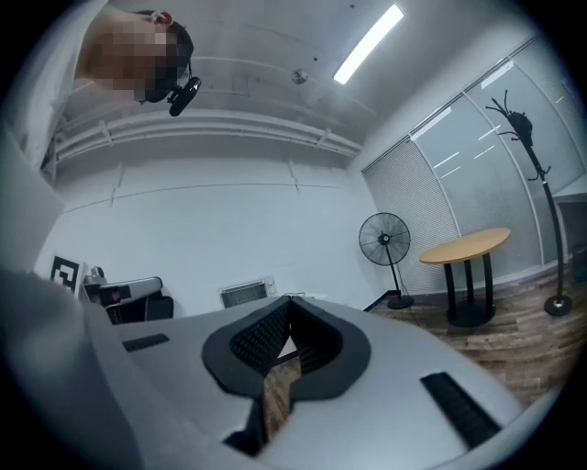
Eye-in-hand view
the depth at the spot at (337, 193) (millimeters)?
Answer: The camera is 2303mm from the spot at (337, 193).
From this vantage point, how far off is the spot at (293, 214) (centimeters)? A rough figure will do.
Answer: 182cm, roughly.
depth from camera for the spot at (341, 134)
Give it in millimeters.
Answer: It's about 2557mm away.
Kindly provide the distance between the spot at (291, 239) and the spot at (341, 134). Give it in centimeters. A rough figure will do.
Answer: Approximately 258cm.
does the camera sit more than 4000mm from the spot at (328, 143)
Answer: no
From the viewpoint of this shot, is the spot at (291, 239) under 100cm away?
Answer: no
